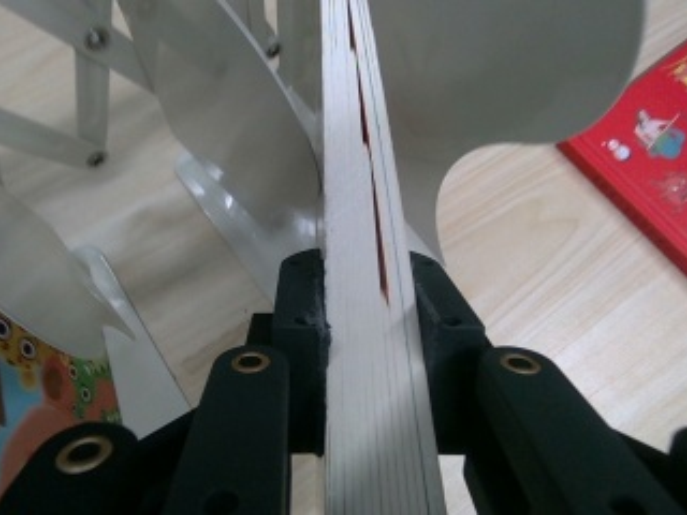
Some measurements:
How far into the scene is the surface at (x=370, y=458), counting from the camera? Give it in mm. Estimated at 70 millimeters.
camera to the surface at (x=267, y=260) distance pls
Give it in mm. It's roughly 239 millimeters from the lens.
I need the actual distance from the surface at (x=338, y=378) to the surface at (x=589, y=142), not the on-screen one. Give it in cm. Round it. ~26 centimeters
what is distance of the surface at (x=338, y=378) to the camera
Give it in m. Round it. 0.08 meters, roughly.
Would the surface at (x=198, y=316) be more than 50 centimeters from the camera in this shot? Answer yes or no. No.
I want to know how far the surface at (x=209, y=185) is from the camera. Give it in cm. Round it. 25 centimeters or so.
